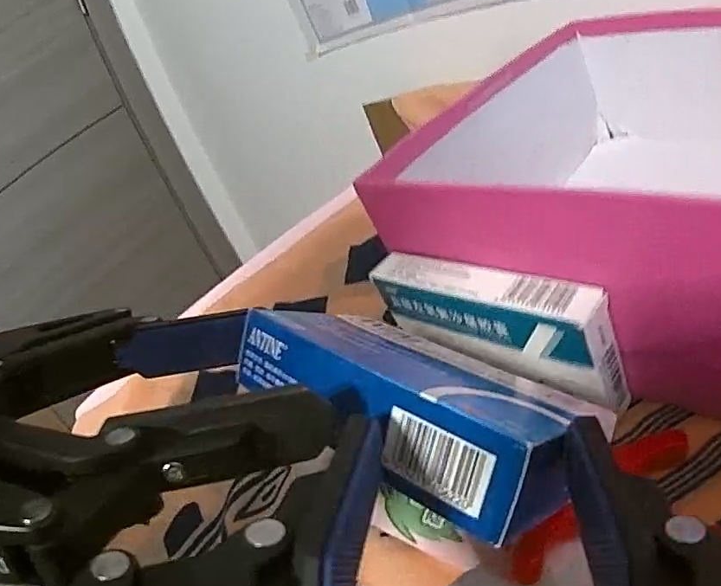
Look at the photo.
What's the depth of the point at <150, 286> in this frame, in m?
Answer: around 1.368 m
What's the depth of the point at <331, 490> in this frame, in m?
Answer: around 0.087 m
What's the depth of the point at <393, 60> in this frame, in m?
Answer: around 0.614 m
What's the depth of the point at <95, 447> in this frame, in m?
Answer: around 0.093 m
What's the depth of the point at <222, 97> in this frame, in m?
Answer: around 1.083 m
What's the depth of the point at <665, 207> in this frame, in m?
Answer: around 0.132 m
